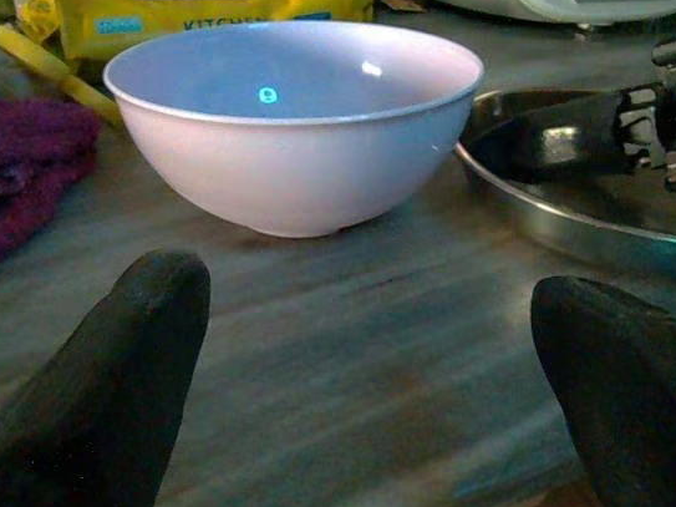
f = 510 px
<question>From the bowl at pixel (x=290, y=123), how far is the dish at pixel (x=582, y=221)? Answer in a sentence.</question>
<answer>The direct distance between the bowl at pixel (x=290, y=123) and the dish at pixel (x=582, y=221) works out to 0.105 meters.</answer>
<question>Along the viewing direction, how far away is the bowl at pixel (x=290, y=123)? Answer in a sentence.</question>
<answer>The camera depth at the bowl at pixel (x=290, y=123) is 0.131 meters.</answer>
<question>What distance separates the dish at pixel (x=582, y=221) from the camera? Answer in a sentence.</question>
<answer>The range from the camera to the dish at pixel (x=582, y=221) is 0.170 meters.</answer>
